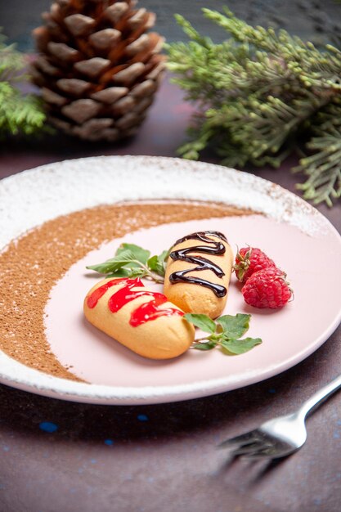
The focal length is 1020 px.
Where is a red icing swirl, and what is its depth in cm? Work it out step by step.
Position in the image: (131, 295)
Opposite edges: (94, 290), (183, 313)
Span in pixels = √((183 − 94)² + (313 − 290)²) = 92 px
True span ≈ 4.7 cm
Depth = focal length × true span ÷ span in pixels = 1020 × 4.7 ÷ 92 = 52.1 cm
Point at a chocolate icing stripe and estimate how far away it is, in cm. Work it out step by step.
Position in the image: (200, 261)
Opposite edges: (199, 231), (201, 285)
Span in pixels = √((201 − 199)² + (285 − 231)²) = 54 px
True span ≈ 2.9 cm
Depth = focal length × true span ÷ span in pixels = 1020 × 2.9 ÷ 54 = 54.8 cm
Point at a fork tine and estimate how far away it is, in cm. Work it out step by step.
Position in the image: (239, 440)
Opposite edges: (217, 446), (255, 435)
Span in pixels = √((255 − 217)² + (446 − 435)²) = 40 px
True span ≈ 1.8 cm
Depth = focal length × true span ÷ span in pixels = 1020 × 1.8 ÷ 40 = 45.9 cm
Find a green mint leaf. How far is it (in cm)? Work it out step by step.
Position in the image: (113, 263)
Opposite edges: (90, 269), (132, 255)
Span in pixels = √((132 − 90)² + (269 − 255)²) = 44 px
True span ≈ 2.4 cm
Depth = focal length × true span ÷ span in pixels = 1020 × 2.4 ÷ 44 = 55.6 cm
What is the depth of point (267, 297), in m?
0.53
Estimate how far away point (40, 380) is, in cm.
47.5
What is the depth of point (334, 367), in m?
0.51
